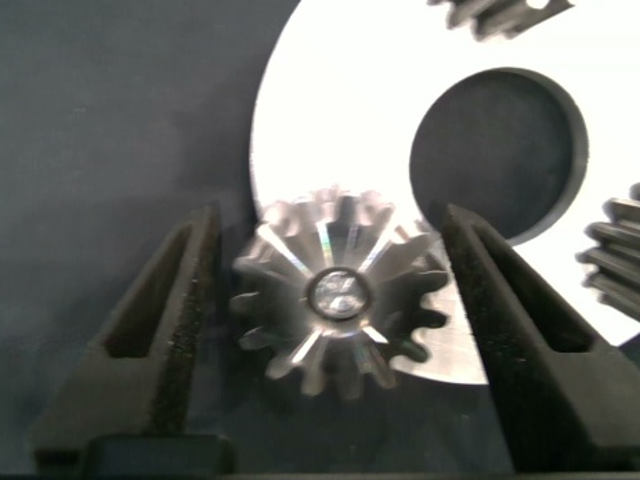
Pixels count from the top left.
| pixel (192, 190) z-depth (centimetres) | 13.3 |
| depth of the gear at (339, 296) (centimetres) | 10.3 |
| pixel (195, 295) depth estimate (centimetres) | 9.5 |
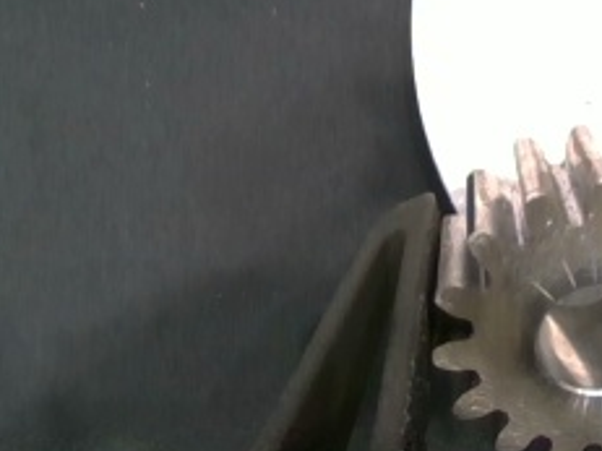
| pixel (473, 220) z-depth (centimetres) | 11.0 |
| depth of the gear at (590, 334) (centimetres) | 10.4 |
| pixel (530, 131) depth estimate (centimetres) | 14.4 |
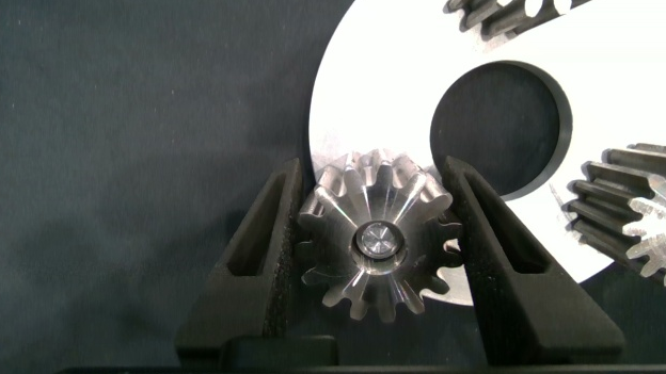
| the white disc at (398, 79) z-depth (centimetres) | 11.6 |
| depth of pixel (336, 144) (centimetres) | 12.2 |
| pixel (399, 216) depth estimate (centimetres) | 9.6 |
